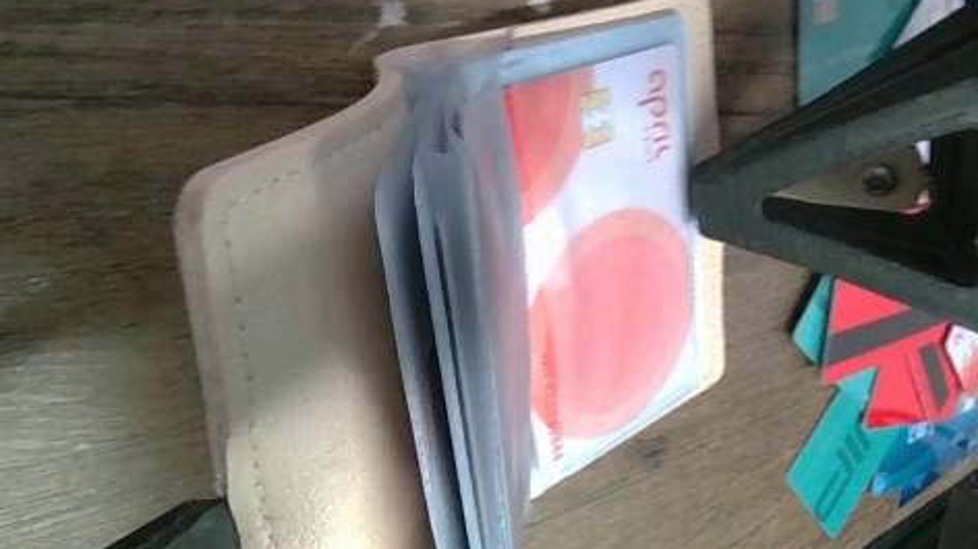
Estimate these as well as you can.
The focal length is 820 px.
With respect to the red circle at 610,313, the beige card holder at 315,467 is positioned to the left in the frame.
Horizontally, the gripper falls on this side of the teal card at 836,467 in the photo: left
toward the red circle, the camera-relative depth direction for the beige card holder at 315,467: farther
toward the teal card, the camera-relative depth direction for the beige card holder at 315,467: farther
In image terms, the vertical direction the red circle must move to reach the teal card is down.
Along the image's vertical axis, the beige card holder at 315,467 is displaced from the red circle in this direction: down.
